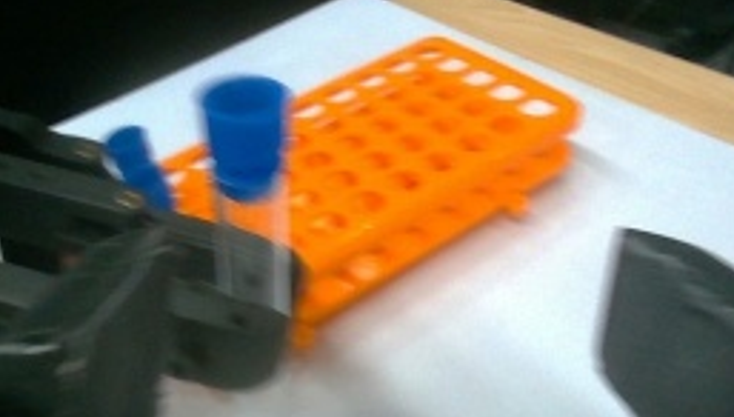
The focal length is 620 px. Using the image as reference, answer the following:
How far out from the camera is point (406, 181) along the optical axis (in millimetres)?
310

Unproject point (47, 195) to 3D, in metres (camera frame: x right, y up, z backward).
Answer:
(-0.081, 0.003, -0.151)

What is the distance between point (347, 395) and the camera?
27.3 centimetres

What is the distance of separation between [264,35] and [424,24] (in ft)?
0.46

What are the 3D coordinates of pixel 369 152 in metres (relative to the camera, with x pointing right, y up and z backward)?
(0.001, 0.028, -0.323)

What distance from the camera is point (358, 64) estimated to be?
49.0 centimetres

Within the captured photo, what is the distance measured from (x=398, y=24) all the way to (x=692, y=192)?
11.09 inches

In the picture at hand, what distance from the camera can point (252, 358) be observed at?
0.450 ft

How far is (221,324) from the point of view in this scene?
132 mm

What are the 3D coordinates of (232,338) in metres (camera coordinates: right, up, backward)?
(-0.030, -0.029, -0.133)

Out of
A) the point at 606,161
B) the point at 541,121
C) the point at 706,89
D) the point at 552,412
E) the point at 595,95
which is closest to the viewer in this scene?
the point at 552,412

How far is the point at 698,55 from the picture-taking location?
1.60 metres

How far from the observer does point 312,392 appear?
276mm

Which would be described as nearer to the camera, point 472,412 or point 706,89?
point 472,412

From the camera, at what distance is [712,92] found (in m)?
0.45

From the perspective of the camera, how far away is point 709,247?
0.32 meters

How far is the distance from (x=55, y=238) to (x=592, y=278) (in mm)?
246

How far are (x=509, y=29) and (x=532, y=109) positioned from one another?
169 mm

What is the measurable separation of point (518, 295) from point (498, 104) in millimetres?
106

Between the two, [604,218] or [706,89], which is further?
[706,89]

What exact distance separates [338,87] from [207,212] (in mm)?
122

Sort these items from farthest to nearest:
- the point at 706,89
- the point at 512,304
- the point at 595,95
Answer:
the point at 706,89, the point at 595,95, the point at 512,304
